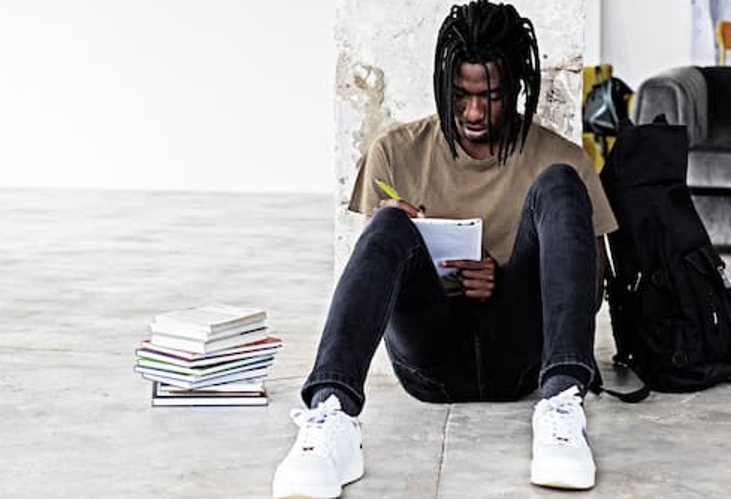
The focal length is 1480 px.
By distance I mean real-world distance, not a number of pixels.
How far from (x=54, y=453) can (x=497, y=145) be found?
1047mm

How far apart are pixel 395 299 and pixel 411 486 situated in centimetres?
33

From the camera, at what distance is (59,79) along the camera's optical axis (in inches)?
333

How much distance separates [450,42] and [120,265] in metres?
2.61

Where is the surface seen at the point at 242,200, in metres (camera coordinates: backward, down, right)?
(-7.79, -0.26, -0.64)

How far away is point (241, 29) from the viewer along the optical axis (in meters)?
8.32

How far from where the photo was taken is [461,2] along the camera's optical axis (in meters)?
3.37

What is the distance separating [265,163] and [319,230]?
77.9 inches

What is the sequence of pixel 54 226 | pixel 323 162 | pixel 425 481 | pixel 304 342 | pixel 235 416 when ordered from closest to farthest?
1. pixel 425 481
2. pixel 235 416
3. pixel 304 342
4. pixel 54 226
5. pixel 323 162

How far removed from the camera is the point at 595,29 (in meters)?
8.13

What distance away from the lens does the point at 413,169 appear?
2970 mm

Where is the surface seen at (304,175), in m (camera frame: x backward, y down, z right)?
(-8.34, -0.42, -0.34)

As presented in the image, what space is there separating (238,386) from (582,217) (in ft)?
2.87

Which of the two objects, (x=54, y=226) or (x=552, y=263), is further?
(x=54, y=226)

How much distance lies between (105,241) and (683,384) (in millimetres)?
3258

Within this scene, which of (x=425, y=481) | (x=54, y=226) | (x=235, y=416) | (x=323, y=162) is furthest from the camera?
(x=323, y=162)

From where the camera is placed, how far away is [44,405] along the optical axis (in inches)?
124

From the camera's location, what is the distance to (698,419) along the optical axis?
3.03 metres

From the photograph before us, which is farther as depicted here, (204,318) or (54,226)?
(54,226)

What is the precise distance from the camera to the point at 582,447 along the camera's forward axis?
254cm

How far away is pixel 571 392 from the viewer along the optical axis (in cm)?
258

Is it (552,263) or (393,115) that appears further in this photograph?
(393,115)

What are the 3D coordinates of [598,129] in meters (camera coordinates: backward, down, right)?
(-7.15, -0.58, 1.12)
